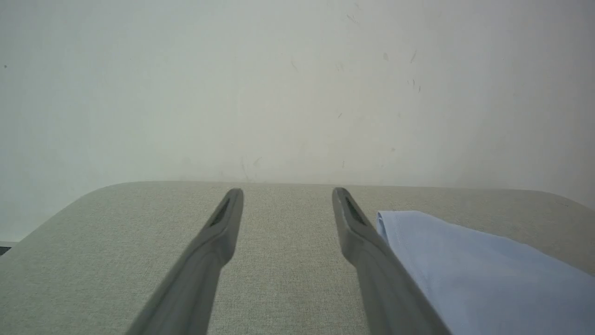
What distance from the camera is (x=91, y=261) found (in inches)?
10.34

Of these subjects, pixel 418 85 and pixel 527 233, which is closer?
pixel 527 233

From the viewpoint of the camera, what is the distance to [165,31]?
478mm

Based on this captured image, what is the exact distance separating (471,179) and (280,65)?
623mm

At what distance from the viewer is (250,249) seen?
284 millimetres

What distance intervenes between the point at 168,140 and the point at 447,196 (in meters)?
0.641

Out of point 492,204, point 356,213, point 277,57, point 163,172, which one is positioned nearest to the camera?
point 356,213

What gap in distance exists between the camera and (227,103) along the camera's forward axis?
0.547 meters

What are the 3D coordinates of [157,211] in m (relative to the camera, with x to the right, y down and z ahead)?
(-0.219, 0.078, 0.362)

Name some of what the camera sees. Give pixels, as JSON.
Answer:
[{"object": "garment", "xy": [488, 274]}]

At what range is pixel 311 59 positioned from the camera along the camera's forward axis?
510 mm

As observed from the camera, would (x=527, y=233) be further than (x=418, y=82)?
No

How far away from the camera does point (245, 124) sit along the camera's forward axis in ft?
1.870

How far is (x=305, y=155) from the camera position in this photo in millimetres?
609

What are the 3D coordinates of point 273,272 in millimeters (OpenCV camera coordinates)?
(-25, 123, 254)

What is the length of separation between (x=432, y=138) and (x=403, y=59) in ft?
0.733

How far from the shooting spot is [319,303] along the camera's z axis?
0.735 feet

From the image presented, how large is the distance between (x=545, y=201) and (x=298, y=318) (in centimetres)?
55.3
